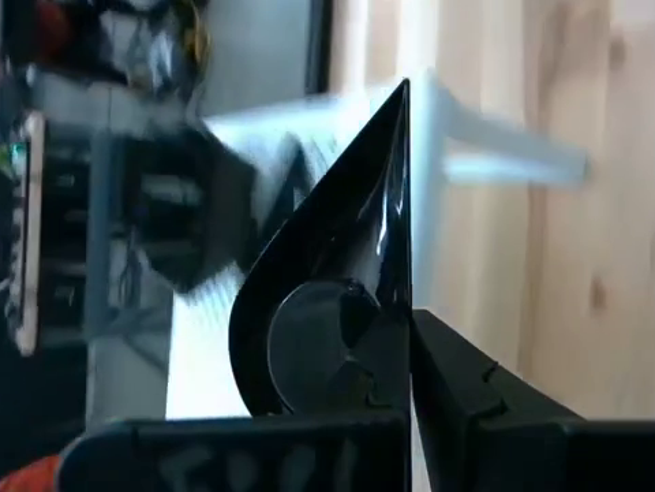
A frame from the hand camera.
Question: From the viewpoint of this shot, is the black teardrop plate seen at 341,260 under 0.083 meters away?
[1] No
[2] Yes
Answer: 1

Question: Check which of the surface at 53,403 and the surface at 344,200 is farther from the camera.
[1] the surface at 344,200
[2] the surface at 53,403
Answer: 2

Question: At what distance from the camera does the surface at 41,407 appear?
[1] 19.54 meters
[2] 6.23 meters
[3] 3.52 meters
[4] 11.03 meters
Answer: 3

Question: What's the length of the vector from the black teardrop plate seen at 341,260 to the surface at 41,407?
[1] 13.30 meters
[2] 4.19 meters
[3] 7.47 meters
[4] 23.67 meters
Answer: 2

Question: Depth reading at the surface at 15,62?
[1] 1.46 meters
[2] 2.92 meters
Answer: 2

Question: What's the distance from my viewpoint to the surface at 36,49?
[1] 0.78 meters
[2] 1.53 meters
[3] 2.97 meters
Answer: 3

